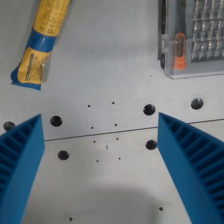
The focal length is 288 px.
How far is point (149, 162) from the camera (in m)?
0.48
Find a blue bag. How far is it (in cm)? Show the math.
Position in the image: (41, 42)
Endpoints: (28, 37), (53, 46)
Apparent span = √((53 - 28)² + (46 - 37)²) = 27 px
Physical span ≈ 3.2 cm
Distance = focal length · physical span / apparent span = 288 · 3.2 / 27 = 34.1 cm
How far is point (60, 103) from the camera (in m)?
0.43
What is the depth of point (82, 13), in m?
0.37
